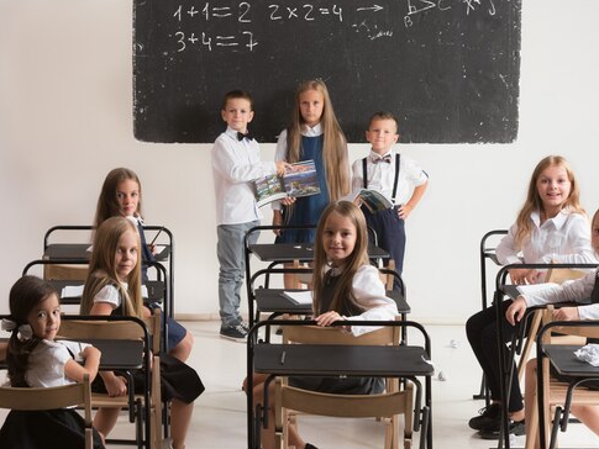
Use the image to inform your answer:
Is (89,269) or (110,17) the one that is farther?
(110,17)

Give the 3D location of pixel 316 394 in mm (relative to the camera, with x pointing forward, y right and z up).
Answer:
(3693, 50, -493)

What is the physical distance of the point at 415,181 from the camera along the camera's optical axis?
24.2 feet

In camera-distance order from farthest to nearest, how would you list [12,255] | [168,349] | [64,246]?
[12,255], [64,246], [168,349]

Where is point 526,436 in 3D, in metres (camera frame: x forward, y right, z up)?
(4.87, 0.87, -0.81)

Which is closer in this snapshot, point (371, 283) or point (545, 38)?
point (371, 283)

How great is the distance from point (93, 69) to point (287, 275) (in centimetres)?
174

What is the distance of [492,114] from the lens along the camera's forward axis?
754cm

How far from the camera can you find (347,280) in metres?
4.85

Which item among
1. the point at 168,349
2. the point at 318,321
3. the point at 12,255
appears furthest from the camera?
the point at 12,255

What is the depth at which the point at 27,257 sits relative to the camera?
7.80 meters

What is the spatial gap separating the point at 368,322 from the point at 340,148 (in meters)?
3.10

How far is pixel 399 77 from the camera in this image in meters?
7.52

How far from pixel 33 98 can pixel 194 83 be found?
979mm

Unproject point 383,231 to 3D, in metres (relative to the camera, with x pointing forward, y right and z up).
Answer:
(7.24, 0.48, -0.04)

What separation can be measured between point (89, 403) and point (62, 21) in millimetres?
4303

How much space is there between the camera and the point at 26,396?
372 cm

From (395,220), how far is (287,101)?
3.22ft

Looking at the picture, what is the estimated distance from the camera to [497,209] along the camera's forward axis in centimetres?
769

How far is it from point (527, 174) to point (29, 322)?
4.28 m

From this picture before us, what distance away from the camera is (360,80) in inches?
296

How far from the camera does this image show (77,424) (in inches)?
157

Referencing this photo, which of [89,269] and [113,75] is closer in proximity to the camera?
[89,269]
